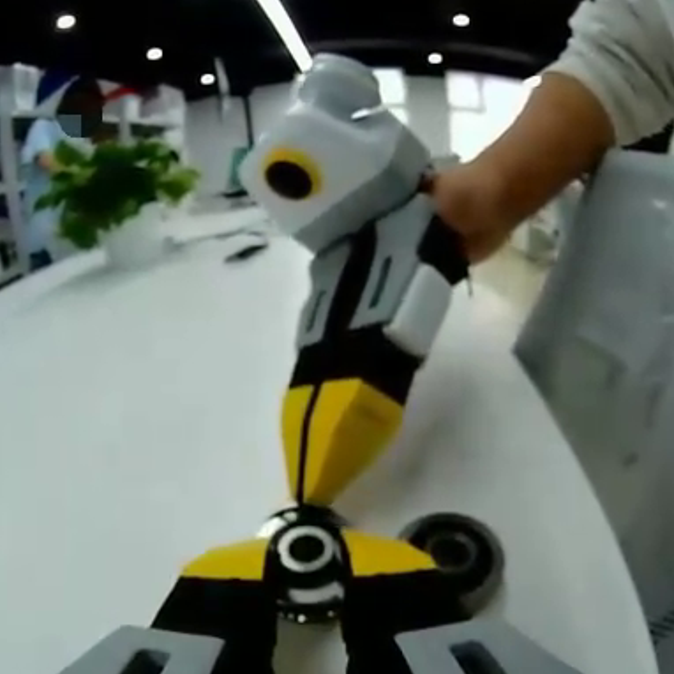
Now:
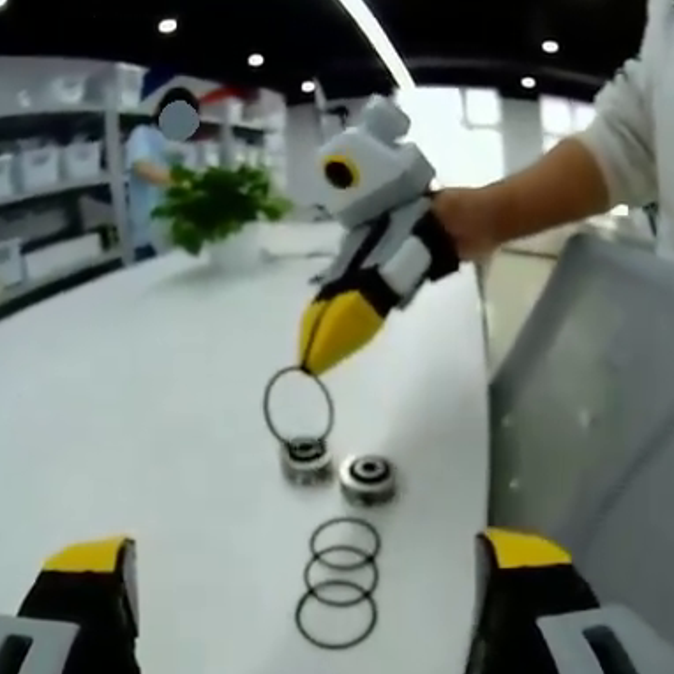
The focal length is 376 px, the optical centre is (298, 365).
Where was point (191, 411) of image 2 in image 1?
[78, 470]
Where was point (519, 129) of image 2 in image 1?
[425, 106]
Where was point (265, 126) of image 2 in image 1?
[165, 122]
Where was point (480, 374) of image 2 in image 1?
[500, 347]
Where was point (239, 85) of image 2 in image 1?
[137, 82]
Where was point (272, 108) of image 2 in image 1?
[171, 104]
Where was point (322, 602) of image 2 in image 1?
out of view
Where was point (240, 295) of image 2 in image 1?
[144, 287]
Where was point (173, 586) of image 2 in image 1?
out of view
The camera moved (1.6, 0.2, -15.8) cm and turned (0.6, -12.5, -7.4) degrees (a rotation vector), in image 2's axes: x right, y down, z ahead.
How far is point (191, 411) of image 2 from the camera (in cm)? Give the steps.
Match in image 1: (78, 470)
Lens distortion: too large to triangulate
Depth ≈ 37.1 cm
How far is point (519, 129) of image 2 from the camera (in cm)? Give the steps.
Match in image 1: (425, 106)
Lens distortion: too large to triangulate
Depth ≈ 361.2 cm
